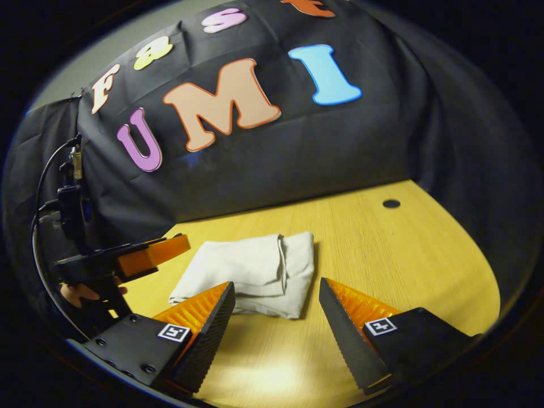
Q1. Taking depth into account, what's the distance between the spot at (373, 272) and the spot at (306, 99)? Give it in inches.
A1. 21.1 inches

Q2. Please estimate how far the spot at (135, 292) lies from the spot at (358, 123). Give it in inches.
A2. 38.5 inches

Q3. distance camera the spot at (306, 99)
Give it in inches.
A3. 17.5 inches

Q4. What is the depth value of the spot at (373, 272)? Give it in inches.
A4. 12.0 inches

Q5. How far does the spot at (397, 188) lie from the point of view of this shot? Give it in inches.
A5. 20.8 inches

